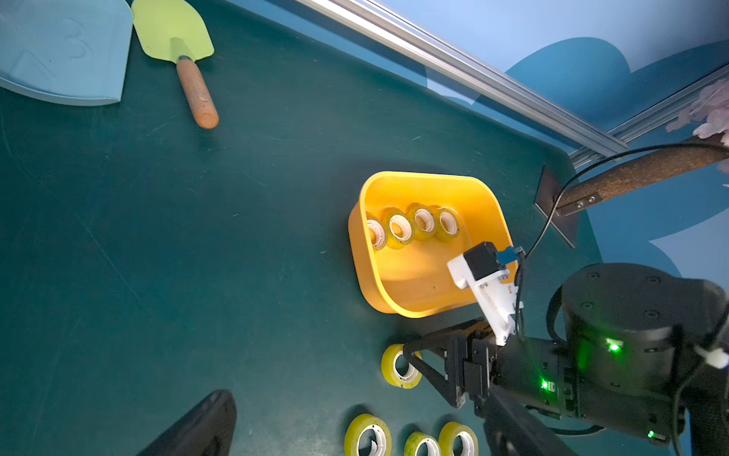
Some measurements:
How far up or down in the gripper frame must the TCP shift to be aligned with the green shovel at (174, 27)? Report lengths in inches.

up by 6.4 inches

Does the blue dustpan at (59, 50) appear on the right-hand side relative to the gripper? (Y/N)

N

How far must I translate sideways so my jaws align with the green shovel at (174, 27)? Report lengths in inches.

left by 8.4 inches

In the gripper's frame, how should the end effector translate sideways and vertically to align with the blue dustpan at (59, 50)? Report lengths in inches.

left by 11.1 inches, then up by 5.2 inches

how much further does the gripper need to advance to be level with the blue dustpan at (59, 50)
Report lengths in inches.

about 9.0 inches

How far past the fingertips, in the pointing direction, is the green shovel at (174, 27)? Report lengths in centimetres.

about 30.3 centimetres

